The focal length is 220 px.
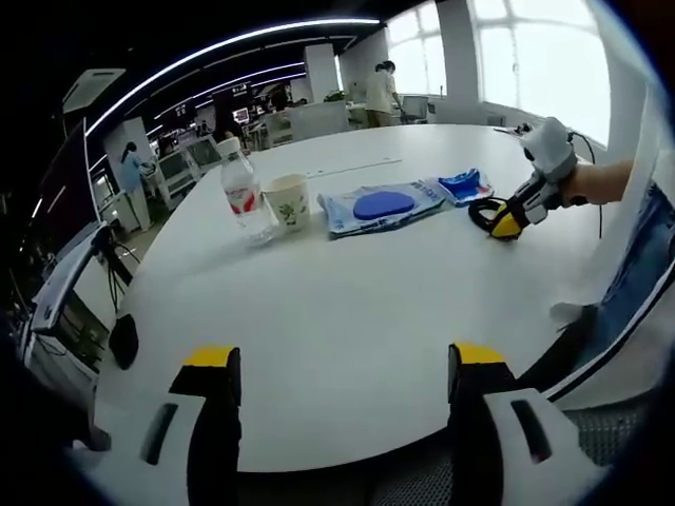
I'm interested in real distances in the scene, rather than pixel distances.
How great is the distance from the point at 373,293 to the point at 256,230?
0.213 meters

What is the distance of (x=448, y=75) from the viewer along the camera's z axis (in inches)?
85.34

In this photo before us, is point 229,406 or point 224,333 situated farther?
point 224,333

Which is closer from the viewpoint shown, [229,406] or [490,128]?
[229,406]

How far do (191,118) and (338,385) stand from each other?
3775 millimetres

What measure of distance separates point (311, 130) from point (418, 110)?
76.56 inches

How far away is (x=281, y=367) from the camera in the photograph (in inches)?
7.48

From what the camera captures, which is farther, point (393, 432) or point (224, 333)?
point (224, 333)

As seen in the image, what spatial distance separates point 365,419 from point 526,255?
305 millimetres

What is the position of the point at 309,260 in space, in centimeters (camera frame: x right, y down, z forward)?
(-4.9, 1.4, 30.7)

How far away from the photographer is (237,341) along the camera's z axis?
0.216 meters

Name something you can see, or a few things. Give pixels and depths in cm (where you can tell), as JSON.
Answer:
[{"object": "paper cup", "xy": [287, 201], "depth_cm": 32.9}, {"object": "round white table", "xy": [348, 305], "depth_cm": 24.1}, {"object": "blue tissue pack", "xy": [464, 186], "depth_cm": 39.5}, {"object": "cable", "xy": [482, 219]}, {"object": "flat blue wipes pack", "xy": [380, 203], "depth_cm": 37.7}, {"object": "clear water bottle", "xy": [240, 190]}]

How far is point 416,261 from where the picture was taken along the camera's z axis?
277mm

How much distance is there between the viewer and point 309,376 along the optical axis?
18.1 cm

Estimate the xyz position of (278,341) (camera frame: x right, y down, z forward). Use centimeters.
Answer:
(-6.9, 9.5, 21.4)

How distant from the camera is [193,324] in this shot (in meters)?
0.237

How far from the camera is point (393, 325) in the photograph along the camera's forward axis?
21.4 cm

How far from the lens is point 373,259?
0.292 m
